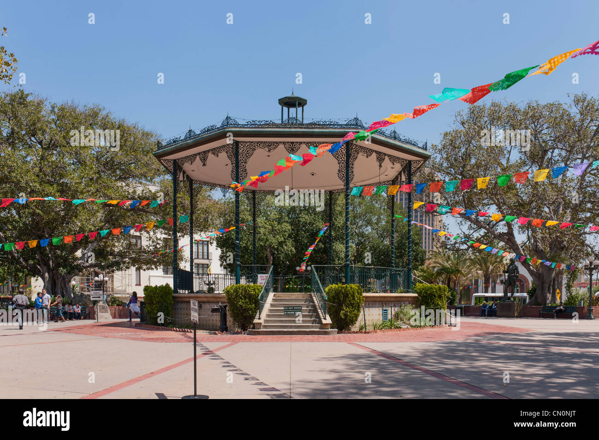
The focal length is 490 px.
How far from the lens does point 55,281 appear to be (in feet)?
97.8

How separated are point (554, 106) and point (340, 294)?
25.6 meters

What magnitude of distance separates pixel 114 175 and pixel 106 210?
262 centimetres

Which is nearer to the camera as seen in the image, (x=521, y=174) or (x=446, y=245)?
(x=521, y=174)

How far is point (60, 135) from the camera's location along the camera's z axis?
89.0ft

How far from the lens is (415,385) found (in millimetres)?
7320

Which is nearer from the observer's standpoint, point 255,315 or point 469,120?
point 255,315

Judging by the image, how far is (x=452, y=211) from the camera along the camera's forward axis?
19.7 metres

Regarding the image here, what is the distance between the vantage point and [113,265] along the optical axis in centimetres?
3155

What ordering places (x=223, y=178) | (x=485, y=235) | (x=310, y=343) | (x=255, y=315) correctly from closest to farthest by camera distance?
(x=310, y=343) → (x=255, y=315) → (x=223, y=178) → (x=485, y=235)

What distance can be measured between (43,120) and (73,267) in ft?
28.8

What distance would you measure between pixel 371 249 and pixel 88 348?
114 feet

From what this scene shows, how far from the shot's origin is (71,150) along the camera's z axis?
26.8 m

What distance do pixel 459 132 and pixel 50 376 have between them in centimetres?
3083

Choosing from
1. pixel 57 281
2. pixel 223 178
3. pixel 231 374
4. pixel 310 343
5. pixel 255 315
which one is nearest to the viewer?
pixel 231 374

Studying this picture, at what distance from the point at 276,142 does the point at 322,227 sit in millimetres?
20323

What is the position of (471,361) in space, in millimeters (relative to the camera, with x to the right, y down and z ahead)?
(3435, 2845, 9805)

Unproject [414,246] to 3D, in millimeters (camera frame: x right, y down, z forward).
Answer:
(10350, 2437, 44281)

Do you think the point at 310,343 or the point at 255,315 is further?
the point at 255,315

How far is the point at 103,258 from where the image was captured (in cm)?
3159

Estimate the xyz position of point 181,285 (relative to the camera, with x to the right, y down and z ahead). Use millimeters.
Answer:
(-4570, 2549, 19016)

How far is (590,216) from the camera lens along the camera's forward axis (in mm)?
32156

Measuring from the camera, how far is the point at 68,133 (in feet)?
90.4
